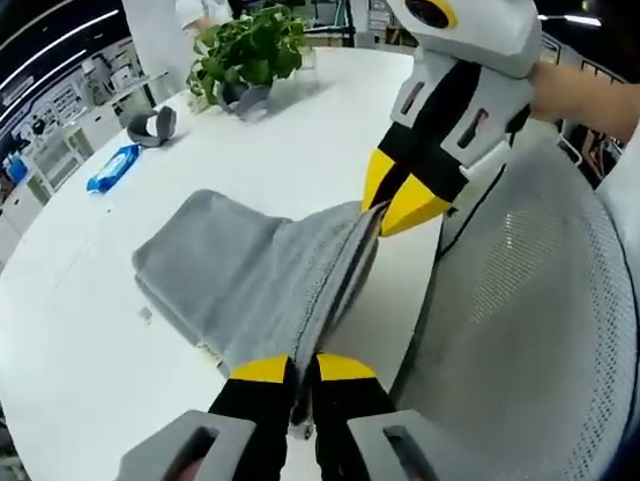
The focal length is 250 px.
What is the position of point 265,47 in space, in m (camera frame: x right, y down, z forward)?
(-0.136, -0.499, 0.476)

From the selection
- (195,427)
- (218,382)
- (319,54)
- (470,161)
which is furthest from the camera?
(319,54)

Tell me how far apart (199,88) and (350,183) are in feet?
1.901

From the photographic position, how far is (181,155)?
47.4 centimetres

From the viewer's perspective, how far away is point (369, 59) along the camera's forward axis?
39.45 inches

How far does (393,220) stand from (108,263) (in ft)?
1.428

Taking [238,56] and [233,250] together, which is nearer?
[233,250]

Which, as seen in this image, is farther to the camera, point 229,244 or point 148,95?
point 148,95

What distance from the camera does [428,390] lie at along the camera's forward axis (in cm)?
19.5

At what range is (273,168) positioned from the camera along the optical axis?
405 mm

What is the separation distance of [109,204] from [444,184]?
61.7 centimetres

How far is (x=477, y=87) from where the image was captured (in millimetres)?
91

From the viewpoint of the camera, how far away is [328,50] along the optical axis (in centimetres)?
122.2

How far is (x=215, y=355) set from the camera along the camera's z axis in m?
0.219

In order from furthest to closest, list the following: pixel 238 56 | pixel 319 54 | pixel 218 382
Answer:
pixel 319 54 > pixel 238 56 > pixel 218 382

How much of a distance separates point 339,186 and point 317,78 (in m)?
0.644

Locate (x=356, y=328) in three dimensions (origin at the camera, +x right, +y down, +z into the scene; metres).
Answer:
(0.038, 0.090, 0.238)

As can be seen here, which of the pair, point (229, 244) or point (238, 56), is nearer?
point (229, 244)

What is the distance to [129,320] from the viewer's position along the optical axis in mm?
240

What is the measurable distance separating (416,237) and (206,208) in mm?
288

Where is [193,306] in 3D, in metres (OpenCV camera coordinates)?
(-0.140, 0.074, 0.239)

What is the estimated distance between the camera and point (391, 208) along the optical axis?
0.142m

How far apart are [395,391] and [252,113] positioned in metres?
0.641
